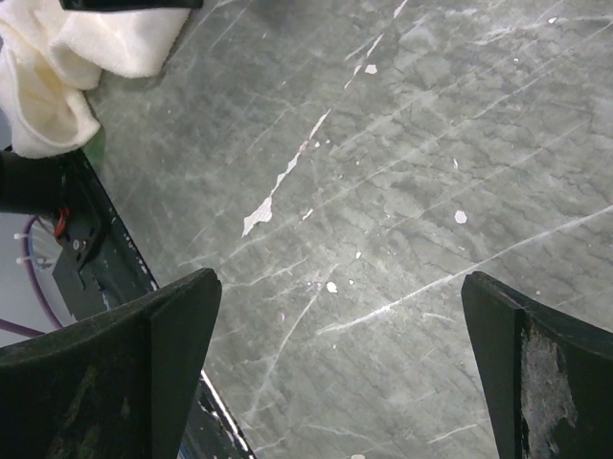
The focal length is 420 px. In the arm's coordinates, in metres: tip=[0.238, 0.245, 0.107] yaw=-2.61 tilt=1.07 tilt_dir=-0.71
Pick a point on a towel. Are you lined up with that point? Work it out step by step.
Towel: pixel (62, 45)
Going straight down, the gripper lands at: (438, 276)
Error right in the picture ≈ -0.349 m
Error up in the picture ≈ 0.219 m
Picture right, in the arm's axes = (cos(yaw), sin(yaw)) = (cos(-2.61), sin(-2.61)) = (-0.862, -0.507)
Picture up, in the arm's axes = (-sin(yaw), cos(yaw)) = (0.507, -0.862)
Move = error right × picture right + error up × picture up = -0.349 × (-0.862, -0.507) + 0.219 × (0.507, -0.862) = (0.412, -0.012) m
New position = tip + move = (0.238, 0.245) + (0.412, -0.012) = (0.650, 0.233) m
Distance to move = √(0.412² + (-0.012)²) = 0.412 m
Lined up (within 0.02 m)? 0.412 ≥ 0.02, so no
